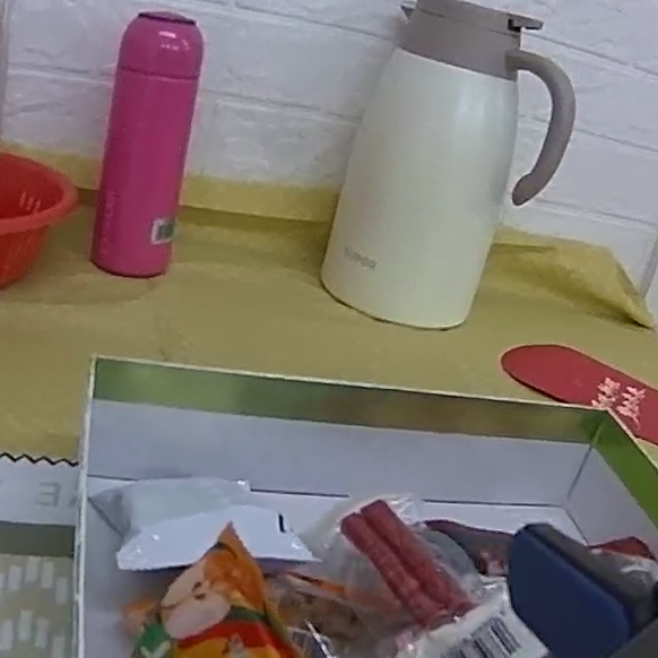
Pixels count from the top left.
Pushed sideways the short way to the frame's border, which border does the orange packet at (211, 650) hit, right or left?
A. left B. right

A.

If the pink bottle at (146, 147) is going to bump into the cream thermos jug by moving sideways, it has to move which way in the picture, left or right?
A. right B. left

A.

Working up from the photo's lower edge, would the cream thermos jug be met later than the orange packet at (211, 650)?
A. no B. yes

B.

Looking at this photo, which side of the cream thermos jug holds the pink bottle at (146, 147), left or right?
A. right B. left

B.

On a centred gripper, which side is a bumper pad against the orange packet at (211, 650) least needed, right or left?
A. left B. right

B.

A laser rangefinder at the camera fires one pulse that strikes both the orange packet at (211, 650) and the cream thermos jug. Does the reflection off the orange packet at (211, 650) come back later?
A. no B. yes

A.

